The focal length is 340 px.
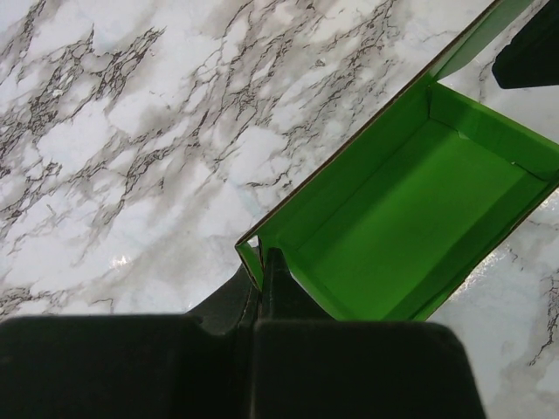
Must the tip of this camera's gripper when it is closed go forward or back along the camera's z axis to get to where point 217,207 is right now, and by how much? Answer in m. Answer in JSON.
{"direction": "forward", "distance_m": 0.073}

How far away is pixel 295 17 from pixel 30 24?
208 mm

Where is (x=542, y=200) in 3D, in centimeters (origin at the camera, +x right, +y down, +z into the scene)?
(13.0, -0.7, 16.8)

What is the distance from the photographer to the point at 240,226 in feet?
0.717

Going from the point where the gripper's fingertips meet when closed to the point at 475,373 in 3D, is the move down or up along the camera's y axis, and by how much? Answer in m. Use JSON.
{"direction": "down", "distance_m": 0.070}

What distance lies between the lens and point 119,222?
0.757ft

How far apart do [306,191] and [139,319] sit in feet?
0.446

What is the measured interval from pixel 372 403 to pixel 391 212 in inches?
6.93

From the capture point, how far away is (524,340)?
0.614 ft

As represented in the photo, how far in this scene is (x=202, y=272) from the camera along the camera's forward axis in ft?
0.715

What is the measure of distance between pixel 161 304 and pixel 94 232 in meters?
0.069

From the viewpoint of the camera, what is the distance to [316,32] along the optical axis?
9.00 inches

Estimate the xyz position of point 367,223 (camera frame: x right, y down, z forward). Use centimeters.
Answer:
(4.9, 0.5, 19.7)

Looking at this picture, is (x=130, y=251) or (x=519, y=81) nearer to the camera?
(x=519, y=81)

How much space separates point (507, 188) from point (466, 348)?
3.59 inches

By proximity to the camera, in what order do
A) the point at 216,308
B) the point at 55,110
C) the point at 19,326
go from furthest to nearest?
the point at 55,110
the point at 216,308
the point at 19,326

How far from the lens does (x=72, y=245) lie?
0.233m

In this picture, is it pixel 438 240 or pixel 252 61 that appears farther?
pixel 252 61

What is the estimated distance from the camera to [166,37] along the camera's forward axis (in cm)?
24.5

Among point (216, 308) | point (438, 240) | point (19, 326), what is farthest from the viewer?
point (438, 240)

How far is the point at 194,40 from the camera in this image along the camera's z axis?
0.791 feet

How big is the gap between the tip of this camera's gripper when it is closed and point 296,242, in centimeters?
4.8

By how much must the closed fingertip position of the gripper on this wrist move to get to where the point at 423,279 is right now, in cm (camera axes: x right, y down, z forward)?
(8.2, 1.7, 3.3)

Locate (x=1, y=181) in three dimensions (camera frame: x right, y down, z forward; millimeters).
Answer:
(-206, -24, 248)

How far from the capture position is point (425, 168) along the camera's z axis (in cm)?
19.5

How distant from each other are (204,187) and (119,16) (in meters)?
0.151

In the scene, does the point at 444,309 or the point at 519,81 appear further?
the point at 444,309
